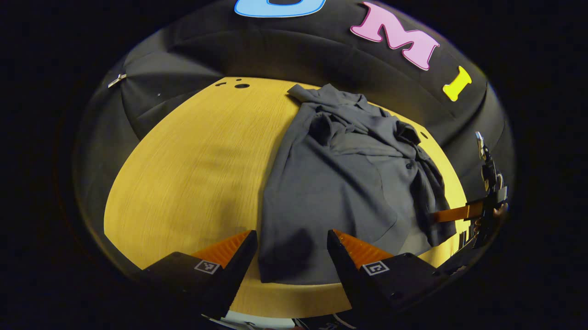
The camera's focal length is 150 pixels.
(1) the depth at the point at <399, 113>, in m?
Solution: 0.549 m
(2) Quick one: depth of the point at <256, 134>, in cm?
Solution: 27.1 cm
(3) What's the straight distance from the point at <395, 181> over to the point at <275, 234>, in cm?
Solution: 23.9 cm
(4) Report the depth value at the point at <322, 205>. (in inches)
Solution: 7.8 in
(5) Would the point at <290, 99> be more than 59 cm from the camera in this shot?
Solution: no
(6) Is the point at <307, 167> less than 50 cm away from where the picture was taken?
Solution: yes
